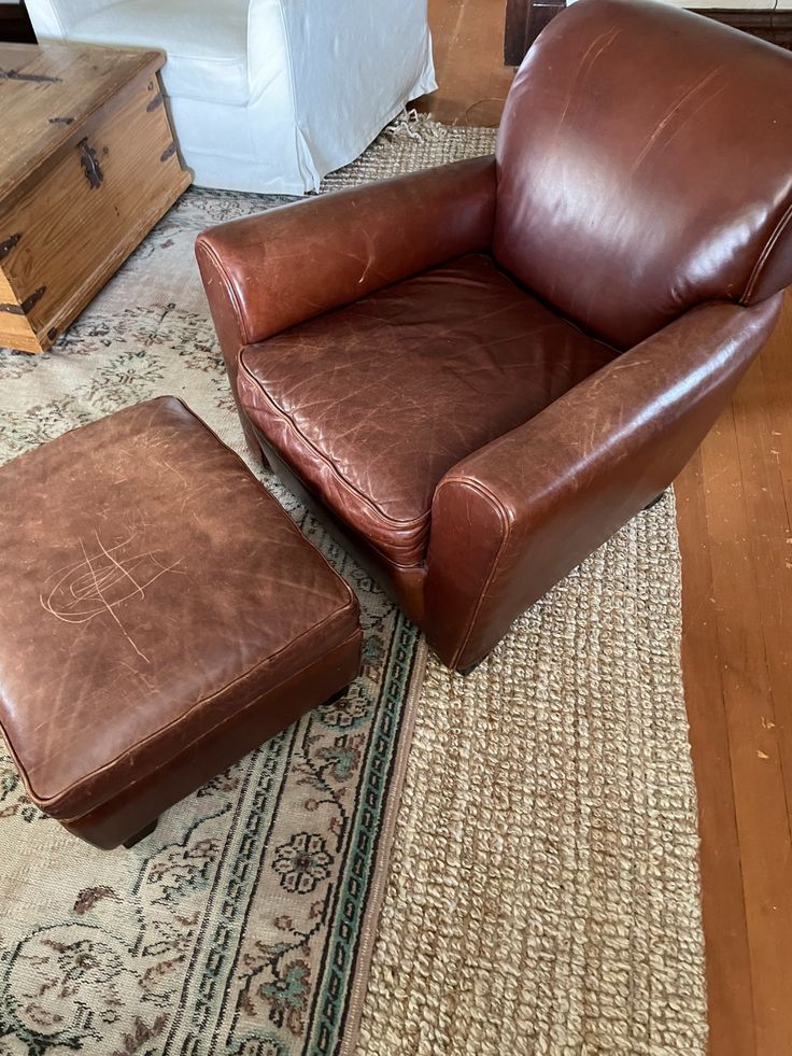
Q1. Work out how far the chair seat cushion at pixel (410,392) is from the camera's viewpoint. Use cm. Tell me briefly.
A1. Approximately 147cm.

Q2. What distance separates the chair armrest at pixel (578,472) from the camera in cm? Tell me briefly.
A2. Around 120cm.

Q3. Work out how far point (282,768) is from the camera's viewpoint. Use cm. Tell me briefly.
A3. It's 150cm away.

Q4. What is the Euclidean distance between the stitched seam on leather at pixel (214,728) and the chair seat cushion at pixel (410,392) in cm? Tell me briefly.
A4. 57cm

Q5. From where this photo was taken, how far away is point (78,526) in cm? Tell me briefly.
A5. Its depth is about 133cm.

